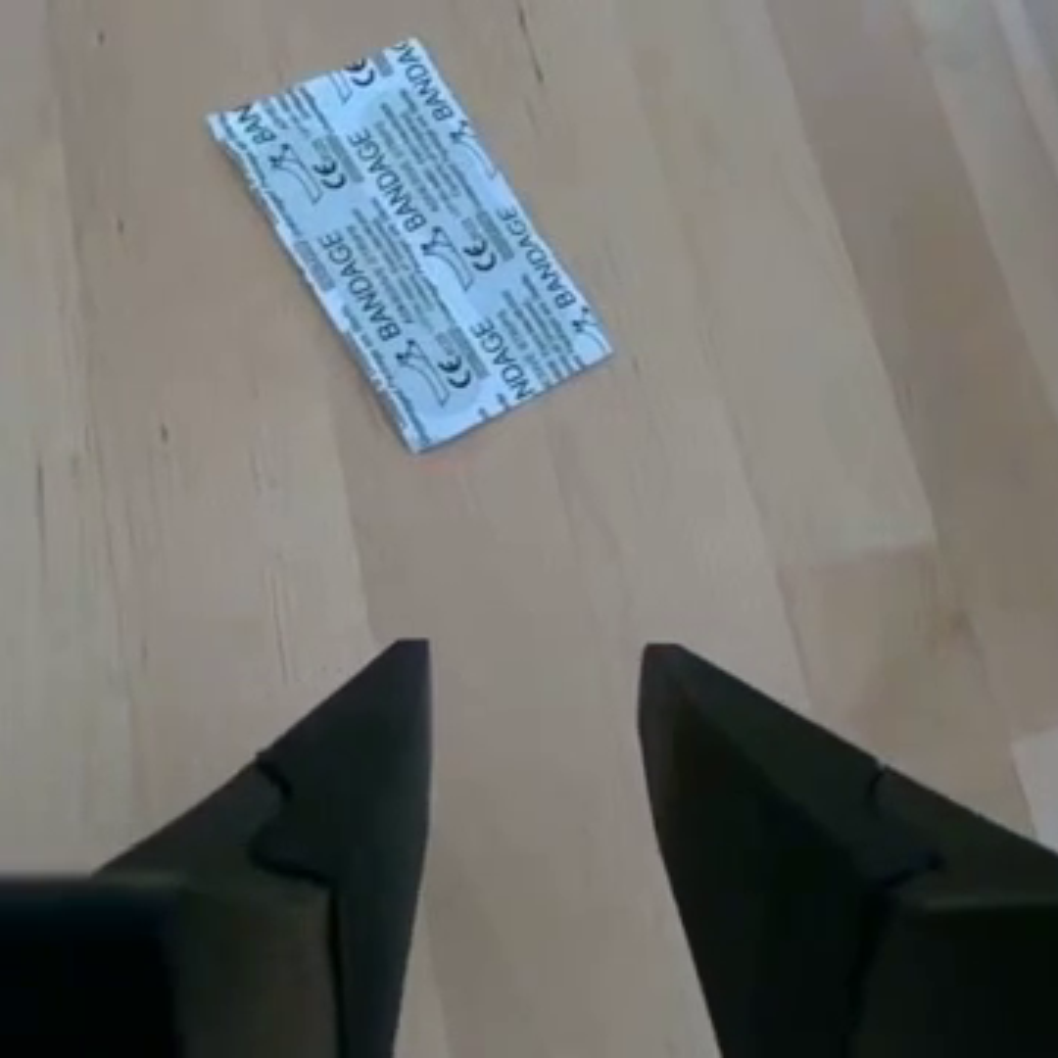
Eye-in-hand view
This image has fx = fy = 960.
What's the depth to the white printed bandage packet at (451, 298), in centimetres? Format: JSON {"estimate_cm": 21.5}
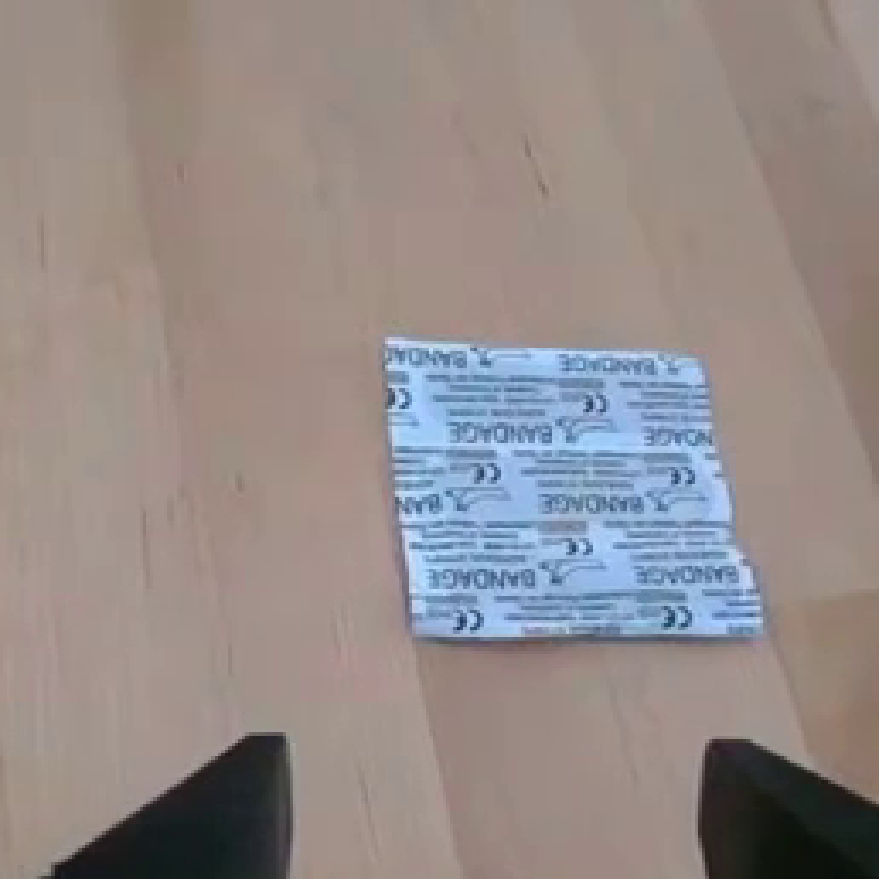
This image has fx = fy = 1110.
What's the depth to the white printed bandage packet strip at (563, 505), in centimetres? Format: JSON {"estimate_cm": 28.4}
